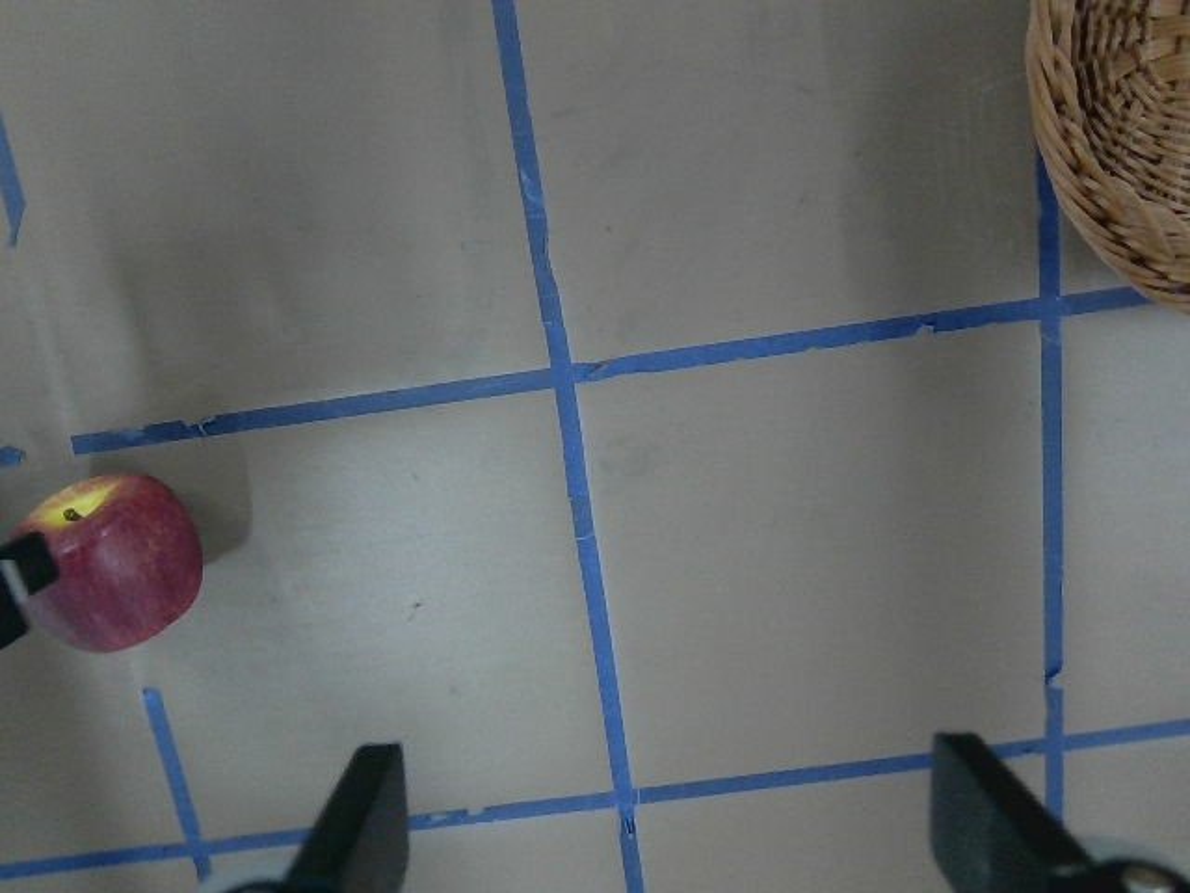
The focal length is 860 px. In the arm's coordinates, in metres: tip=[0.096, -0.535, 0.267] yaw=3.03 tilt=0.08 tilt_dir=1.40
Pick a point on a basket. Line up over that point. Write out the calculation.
Basket: pixel (1109, 60)
Spot straight below the gripper: (629, 467)
Gap right in the image: about 0.210 m
Gap up in the image: about 0.179 m
Image right, in the arm's axes = (cos(yaw), sin(yaw)) = (cos(3.03), sin(3.03)) = (-0.994, 0.111)
Image up, in the arm's axes = (-sin(yaw), cos(yaw)) = (-0.111, -0.994)
Move = gap right * image right + gap up * image up = 0.210 * (-0.994, 0.111) + 0.179 * (-0.111, -0.994) = (-0.229, -0.155) m
Goal = tip + move = (0.096, -0.535) + (-0.229, -0.155) = (-0.133, -0.690) m
Distance to move = sqrt((-0.229)^2 + (-0.155)^2) = 0.277 m
Lined up before moving (within 0.02 m)? 0.277 >= 0.02, so no
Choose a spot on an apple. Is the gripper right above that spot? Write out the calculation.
Apple: pixel (121, 538)
Spot straight below the gripper: (629, 467)
Gap right in the image: about -0.223 m
Gap up in the image: about -0.014 m
Image right, in the arm's axes = (cos(yaw), sin(yaw)) = (cos(3.03), sin(3.03)) = (-0.994, 0.111)
Image up, in the arm's axes = (-sin(yaw), cos(yaw)) = (-0.111, -0.994)
Move = gap right * image right + gap up * image up = -0.223 * (-0.994, 0.111) + (-0.014) * (-0.111, -0.994) = (0.223, -0.011) m
Goal = tip + move = (0.096, -0.535) + (0.223, -0.011) = (0.319, -0.546) m
Distance to move = sqrt(0.223^2 + (-0.011)^2) = 0.223 m
Lined up (within 0.02 m)? 0.223 >= 0.02, so no
